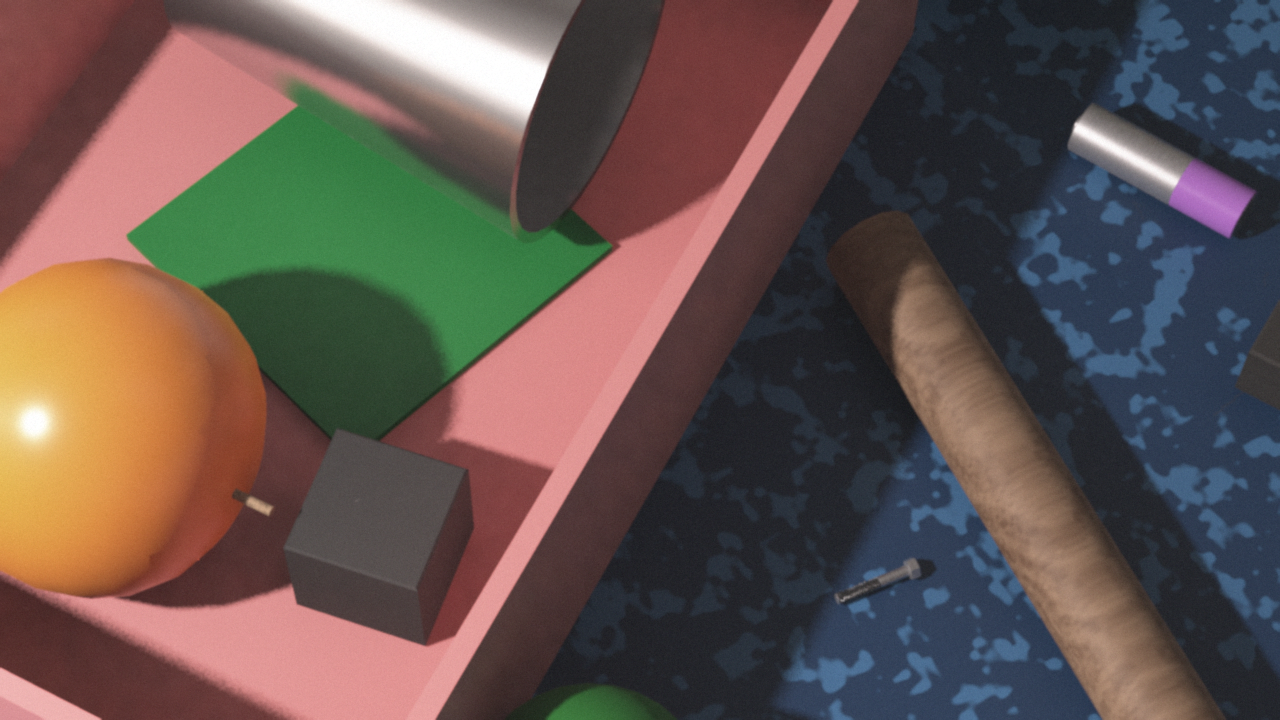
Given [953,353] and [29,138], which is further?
[29,138]

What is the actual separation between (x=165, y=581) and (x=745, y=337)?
0.17 metres

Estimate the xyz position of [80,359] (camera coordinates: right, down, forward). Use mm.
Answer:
(-126, 0, 641)

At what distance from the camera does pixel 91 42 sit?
773 millimetres

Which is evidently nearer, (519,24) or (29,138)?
(519,24)

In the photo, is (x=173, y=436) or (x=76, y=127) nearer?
(x=173, y=436)

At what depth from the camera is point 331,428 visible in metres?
0.72

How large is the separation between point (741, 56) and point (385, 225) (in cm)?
11.0

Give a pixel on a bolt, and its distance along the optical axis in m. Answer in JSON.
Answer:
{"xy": [881, 581], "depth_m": 0.704}

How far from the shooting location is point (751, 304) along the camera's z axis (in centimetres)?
73.9

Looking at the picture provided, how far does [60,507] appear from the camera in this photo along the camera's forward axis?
2.105 feet

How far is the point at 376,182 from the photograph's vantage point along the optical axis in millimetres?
756

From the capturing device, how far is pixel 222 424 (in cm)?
65.6

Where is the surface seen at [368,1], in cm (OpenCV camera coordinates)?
(-6.6, -8.8, 69.7)

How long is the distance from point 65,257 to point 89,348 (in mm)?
111

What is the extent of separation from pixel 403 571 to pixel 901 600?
0.415 feet

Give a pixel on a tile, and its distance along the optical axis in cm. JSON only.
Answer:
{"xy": [355, 272], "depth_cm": 74.3}

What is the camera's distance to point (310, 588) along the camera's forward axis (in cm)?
68.7

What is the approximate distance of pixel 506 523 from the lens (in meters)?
0.71
